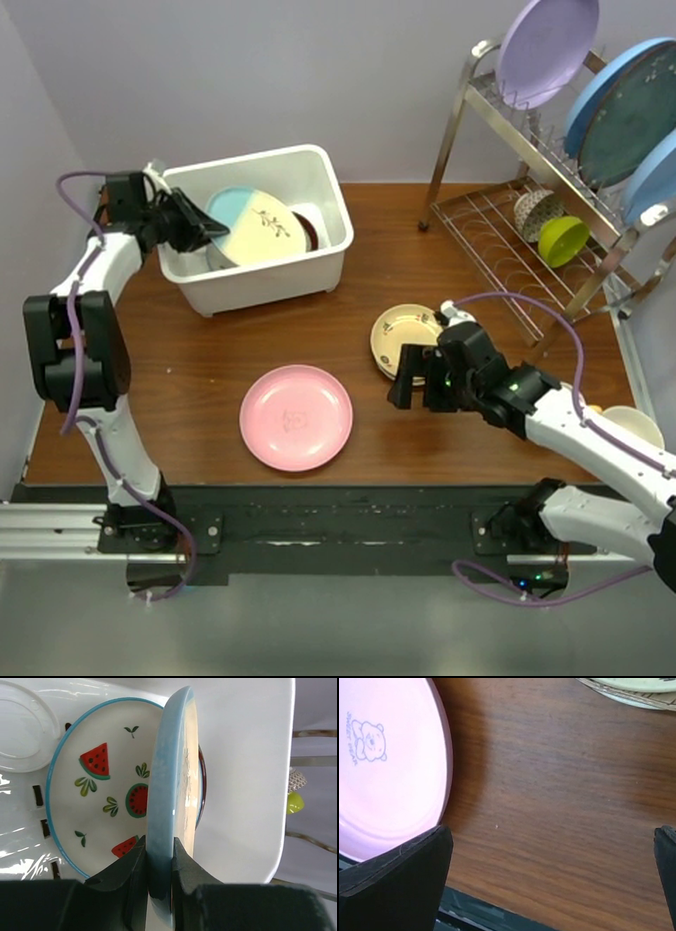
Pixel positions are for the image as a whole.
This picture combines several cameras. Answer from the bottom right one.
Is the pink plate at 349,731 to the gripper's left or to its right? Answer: Left!
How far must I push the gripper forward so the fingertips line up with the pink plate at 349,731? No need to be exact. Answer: Estimated 0.14 m.
